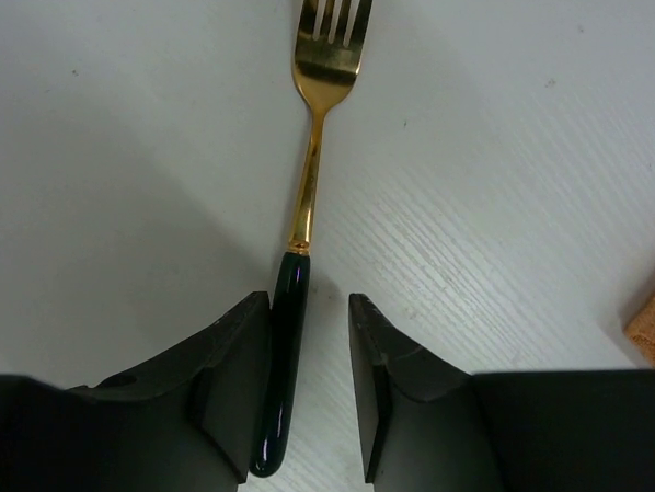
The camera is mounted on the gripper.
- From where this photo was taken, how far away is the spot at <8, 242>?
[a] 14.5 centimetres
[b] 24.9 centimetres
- [a] 14.5 centimetres
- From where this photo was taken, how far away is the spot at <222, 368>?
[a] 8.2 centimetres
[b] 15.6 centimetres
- [a] 8.2 centimetres
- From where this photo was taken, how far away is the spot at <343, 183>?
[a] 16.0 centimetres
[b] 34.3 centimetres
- [a] 16.0 centimetres
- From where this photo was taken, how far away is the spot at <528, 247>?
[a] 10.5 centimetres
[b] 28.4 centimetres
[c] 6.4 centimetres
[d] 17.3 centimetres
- [d] 17.3 centimetres
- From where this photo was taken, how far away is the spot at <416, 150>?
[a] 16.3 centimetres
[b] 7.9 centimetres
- [a] 16.3 centimetres
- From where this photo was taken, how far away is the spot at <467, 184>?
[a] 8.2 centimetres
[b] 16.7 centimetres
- [b] 16.7 centimetres
